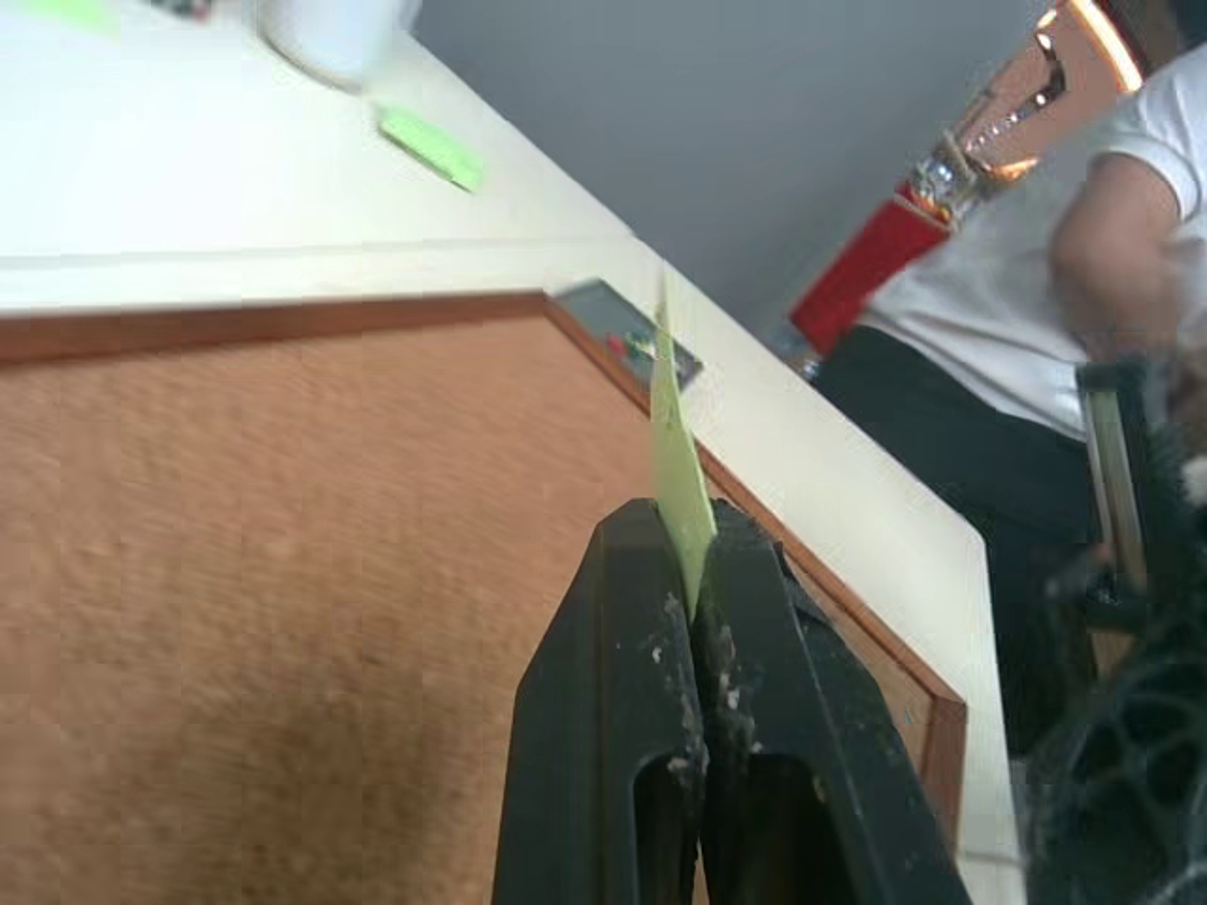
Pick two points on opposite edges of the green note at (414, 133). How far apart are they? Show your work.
Physical size ≈ 8.1 cm
Opposite edges: (379, 109), (481, 180)
Size in pixels = √((481 - 379)² + (180 - 109)²) = 124 px
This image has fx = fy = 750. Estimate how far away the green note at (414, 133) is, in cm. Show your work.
Depth = focal length · physical size / size in pixels = 750 · 8.1 / 124 = 49.0 cm
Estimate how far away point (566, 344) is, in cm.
37.2
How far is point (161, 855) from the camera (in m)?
0.123
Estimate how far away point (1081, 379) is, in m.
0.165
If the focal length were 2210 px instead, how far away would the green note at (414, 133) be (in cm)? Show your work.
Depth = focal length · physical size / size in pixels = 2210 · 8.1 / 124 = 144.4 cm
